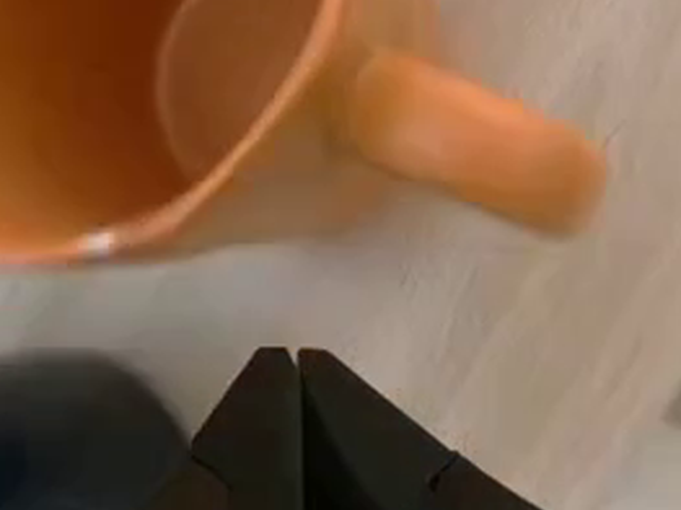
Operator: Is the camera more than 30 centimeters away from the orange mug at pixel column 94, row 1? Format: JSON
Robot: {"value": false}
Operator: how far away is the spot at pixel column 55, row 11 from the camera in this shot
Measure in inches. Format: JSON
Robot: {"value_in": 6.3}
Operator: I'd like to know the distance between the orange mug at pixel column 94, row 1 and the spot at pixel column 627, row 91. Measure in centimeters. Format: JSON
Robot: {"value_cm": 11.0}
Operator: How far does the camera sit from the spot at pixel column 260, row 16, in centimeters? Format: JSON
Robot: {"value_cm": 18.8}
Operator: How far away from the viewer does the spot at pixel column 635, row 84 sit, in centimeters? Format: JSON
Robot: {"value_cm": 17.4}
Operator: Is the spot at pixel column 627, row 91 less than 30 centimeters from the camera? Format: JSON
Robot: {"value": true}
